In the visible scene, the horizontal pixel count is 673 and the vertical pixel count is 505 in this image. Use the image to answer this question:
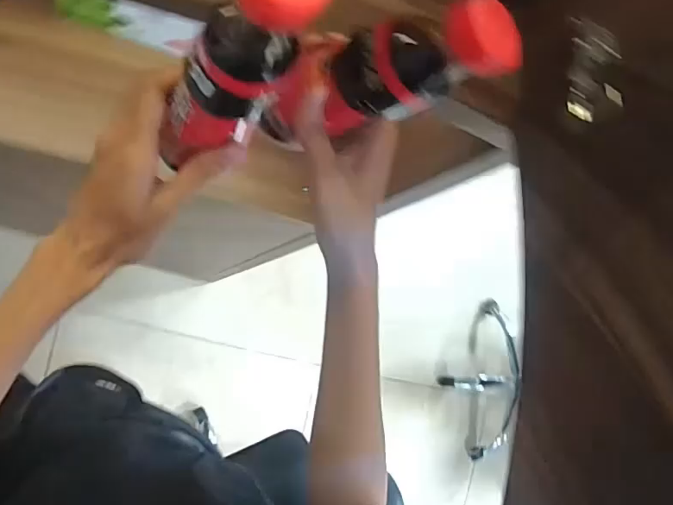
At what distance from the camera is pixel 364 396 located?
39.4cm

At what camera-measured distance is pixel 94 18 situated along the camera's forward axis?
0.681 metres

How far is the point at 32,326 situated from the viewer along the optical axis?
0.286 metres

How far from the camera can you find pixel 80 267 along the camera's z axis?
0.298 meters

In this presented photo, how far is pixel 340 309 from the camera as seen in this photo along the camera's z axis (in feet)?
1.258

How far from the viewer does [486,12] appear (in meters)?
0.215

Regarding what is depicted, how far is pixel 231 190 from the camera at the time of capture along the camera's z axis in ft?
2.559
